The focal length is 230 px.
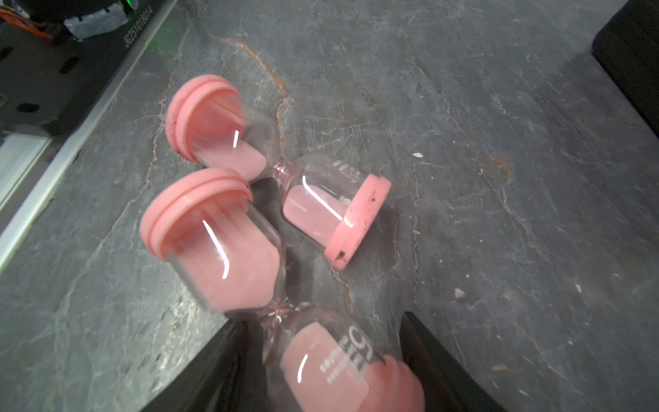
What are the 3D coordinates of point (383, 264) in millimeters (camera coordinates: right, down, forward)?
(31, 31, 119)

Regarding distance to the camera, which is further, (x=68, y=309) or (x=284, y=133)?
(x=284, y=133)

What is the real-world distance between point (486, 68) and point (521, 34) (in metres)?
0.083

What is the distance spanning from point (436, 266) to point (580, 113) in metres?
0.192

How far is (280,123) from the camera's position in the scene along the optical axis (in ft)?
0.504

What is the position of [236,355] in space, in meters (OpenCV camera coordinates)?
(-0.033, 0.055, 0.087)

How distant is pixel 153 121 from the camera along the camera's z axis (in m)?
0.144

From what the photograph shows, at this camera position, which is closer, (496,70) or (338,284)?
(338,284)

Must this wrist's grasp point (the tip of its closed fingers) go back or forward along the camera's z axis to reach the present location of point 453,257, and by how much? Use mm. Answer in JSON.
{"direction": "forward", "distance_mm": 29}

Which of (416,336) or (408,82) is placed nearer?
(416,336)

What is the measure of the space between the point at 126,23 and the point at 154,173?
0.396 feet

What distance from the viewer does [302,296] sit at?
0.357 feet

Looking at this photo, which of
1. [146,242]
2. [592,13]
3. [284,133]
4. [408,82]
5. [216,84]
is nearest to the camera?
[146,242]

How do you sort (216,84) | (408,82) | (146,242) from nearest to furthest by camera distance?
(146,242)
(216,84)
(408,82)

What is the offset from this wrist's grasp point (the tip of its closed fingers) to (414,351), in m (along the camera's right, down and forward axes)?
(0.034, 0.005, -0.005)

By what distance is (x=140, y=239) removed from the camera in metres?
0.113

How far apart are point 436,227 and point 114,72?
9.07 inches

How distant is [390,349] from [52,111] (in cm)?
21.3

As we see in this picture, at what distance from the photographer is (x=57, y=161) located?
0.416ft

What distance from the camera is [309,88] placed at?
0.170 meters

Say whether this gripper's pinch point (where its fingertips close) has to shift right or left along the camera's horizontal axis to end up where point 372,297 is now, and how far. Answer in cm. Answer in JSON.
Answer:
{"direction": "right", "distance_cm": 2.3}

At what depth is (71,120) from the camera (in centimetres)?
13.4

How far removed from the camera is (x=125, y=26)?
0.164 meters

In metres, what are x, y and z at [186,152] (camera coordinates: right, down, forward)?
(-0.065, -0.021, 0.108)

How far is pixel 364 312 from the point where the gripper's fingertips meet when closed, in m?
0.023

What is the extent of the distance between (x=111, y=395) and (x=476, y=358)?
0.151m

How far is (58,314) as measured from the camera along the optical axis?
0.096 metres
